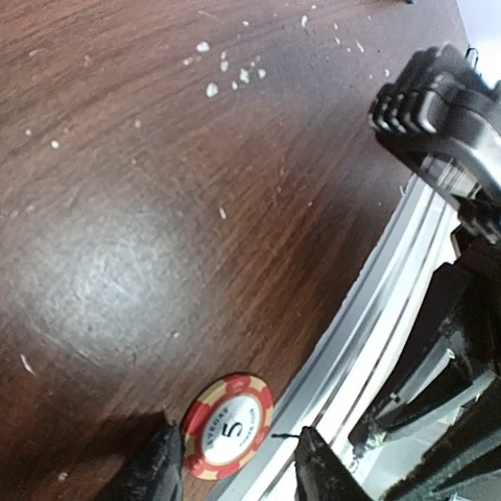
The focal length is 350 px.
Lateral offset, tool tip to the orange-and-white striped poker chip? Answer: It's 0.4 cm left.
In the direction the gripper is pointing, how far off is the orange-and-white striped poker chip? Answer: Around 1.3 cm to go.
